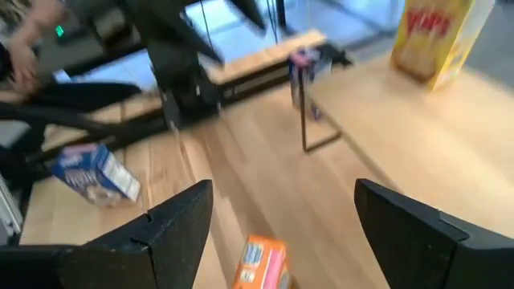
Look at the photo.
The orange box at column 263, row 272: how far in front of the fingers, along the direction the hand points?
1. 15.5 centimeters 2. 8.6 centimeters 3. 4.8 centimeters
2.
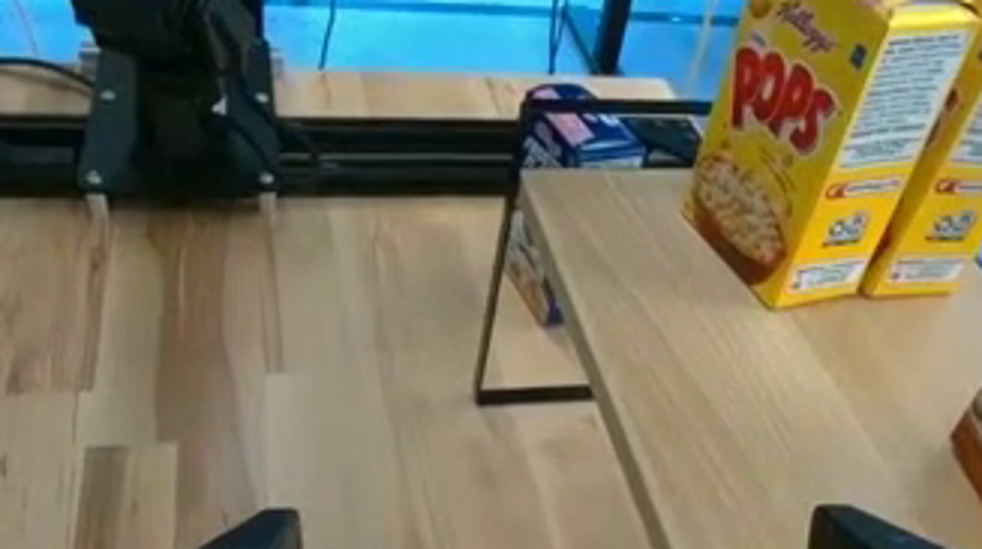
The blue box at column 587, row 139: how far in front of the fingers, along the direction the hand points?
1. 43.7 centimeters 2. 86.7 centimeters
1.
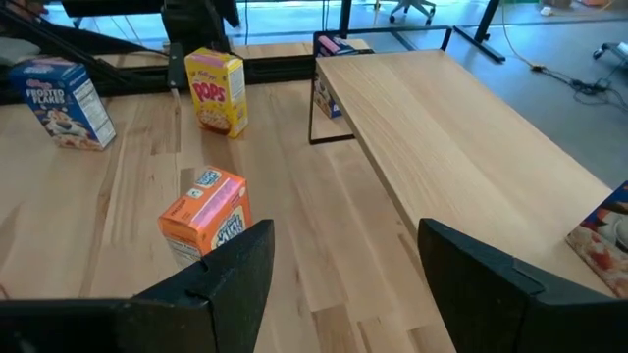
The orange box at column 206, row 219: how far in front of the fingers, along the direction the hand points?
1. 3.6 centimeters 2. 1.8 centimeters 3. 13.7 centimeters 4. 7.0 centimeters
3.
